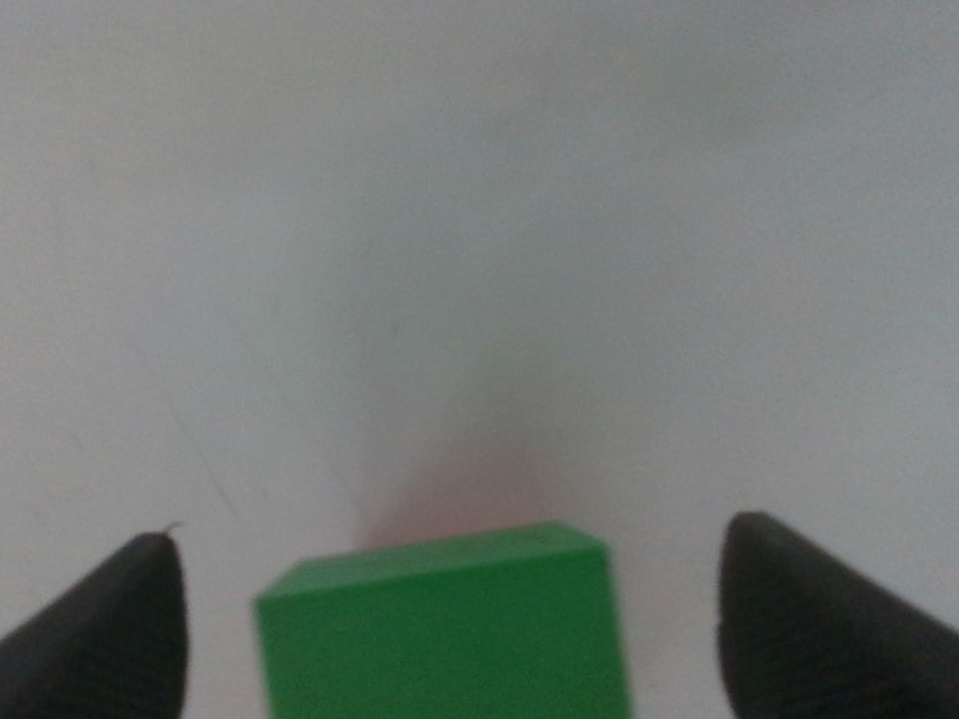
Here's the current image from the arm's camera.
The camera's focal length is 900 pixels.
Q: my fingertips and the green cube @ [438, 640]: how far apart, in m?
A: 0.008
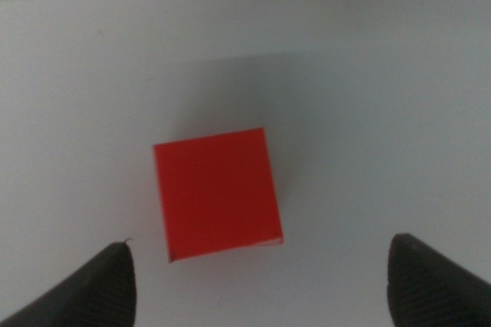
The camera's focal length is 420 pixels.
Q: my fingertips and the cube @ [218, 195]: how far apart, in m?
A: 0.065
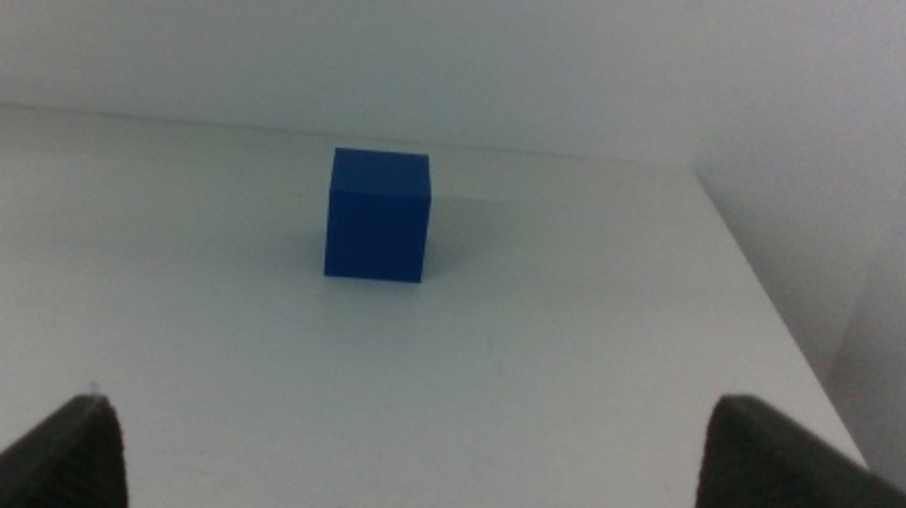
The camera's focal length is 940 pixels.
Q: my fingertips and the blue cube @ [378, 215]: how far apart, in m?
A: 0.350
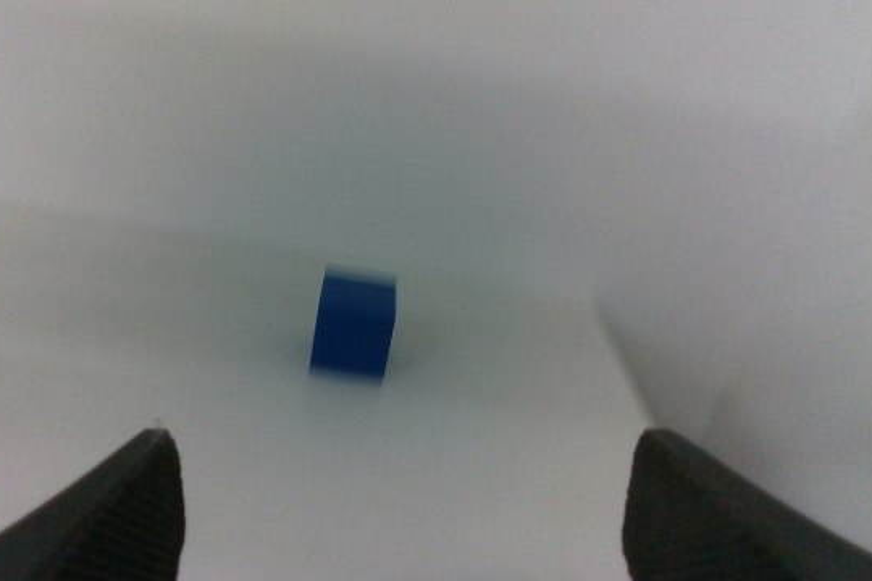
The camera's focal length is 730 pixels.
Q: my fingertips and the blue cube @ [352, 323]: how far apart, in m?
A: 0.351
